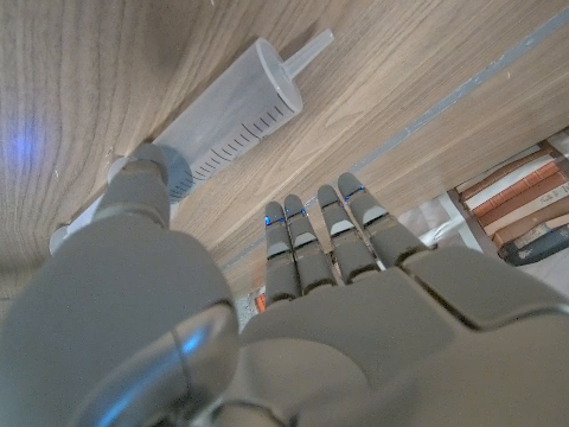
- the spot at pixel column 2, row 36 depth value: 145 millimeters
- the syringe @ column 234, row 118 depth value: 174 millimeters
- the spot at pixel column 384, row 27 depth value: 193 millimeters
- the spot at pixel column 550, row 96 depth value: 317 millimeters
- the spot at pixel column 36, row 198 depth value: 259 millimeters
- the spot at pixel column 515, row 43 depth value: 234 millimeters
